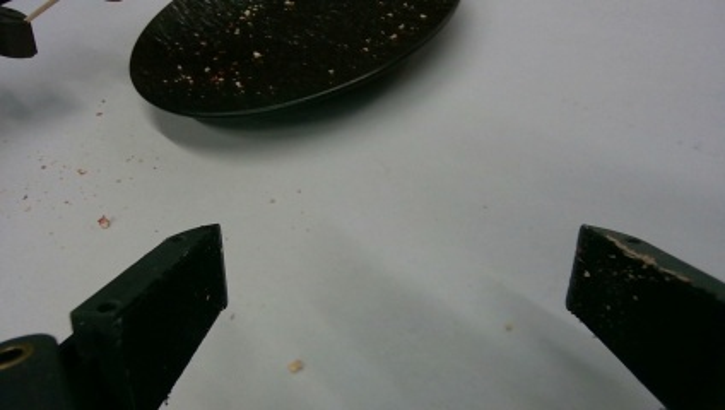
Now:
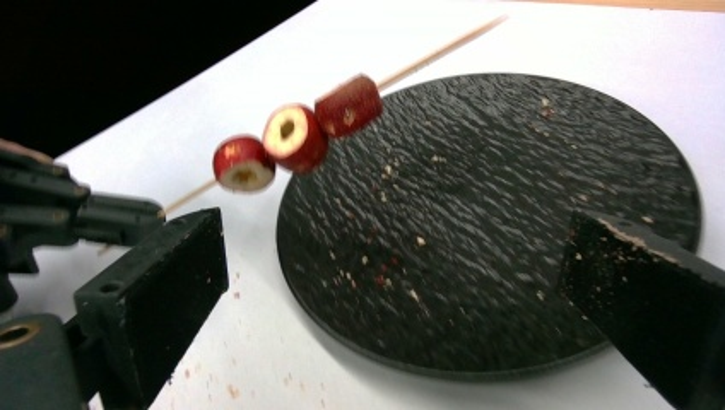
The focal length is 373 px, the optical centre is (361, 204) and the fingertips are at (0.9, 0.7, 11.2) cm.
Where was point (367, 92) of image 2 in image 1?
out of view
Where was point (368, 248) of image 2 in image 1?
[212, 63]
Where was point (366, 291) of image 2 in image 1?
[200, 84]
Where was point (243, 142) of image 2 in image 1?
out of view
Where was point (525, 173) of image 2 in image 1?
[353, 6]
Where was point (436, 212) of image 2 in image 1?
[276, 37]
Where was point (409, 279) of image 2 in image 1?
[239, 77]
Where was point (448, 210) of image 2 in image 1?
[286, 35]
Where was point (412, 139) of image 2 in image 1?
out of view
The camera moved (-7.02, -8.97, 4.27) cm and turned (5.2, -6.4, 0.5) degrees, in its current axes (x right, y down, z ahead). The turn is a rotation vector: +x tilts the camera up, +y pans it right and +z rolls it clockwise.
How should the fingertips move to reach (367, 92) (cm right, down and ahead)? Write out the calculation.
In image 1: out of view, so can't triangulate
Estimated depth: about 15.5 cm
Right of the camera = (x - centre x) * depth / focal length = (367 - 361) * 15.5 / 373 = 0.2 cm
Down from the camera = (y - centre y) * depth / focal length = (92 - 204) * 15.5 / 373 = -4.7 cm
From the fingertips = (right, down, depth) - fingertips = (0.2, -4.7, 15.5) - (0.9, 0.7, 11.2) = (-0.7, -5.4, 4.3) cm
Between the fingers? no
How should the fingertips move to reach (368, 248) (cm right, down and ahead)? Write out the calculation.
In image 1: (212, 63)
Lens distortion: small
With the camera's turn undone = (212, 63) rotated by (-5.2, 6.4, -0.5) degrees = (261, 106)
Parallax in y = 106 - 248 = -142 px
Pixels from centre = 106 - 204 = -98 px
Depth = (focal length * move down - pixels from centre * move ahead) / parallax = (373 * (-8.97) - (-98) * 4.27) / (-142) = (-3345.81 - (-418.46)) / (-142) = -2927.35 / (-142) = 20.6 cm
Right of the camera = (x - centre x) * depth / focal length = (368 - 361) * 20.6 / 373 = 0.4 cm
Down from the camera = (y - centre y) * depth / focal length = (248 - 204) * 20.6 / 373 = 2.4 cm
From the fingertips = (right, down, depth) - fingertips = (0.4, 2.4, 20.6) - (0.9, 0.7, 11.2) = (-0.5, 1.7, 9.4) cm
Between the fingers? no
